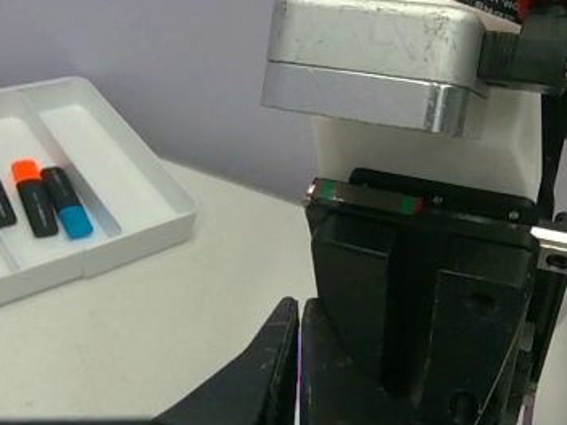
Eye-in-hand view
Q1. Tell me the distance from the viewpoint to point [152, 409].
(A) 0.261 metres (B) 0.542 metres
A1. B

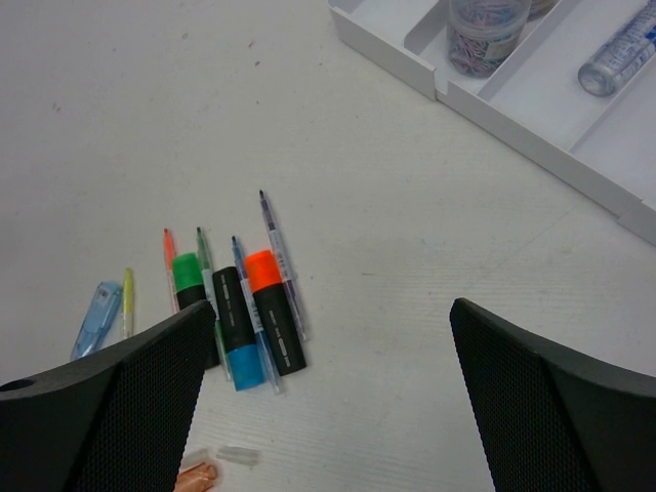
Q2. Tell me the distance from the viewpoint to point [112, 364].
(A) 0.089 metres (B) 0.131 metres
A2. A

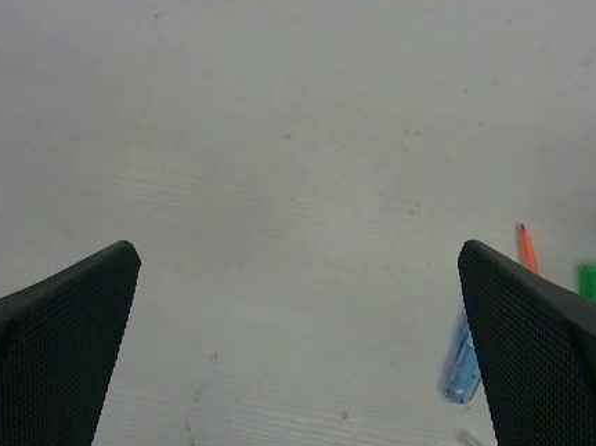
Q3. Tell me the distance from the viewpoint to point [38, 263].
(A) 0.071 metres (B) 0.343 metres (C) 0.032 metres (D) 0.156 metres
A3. B

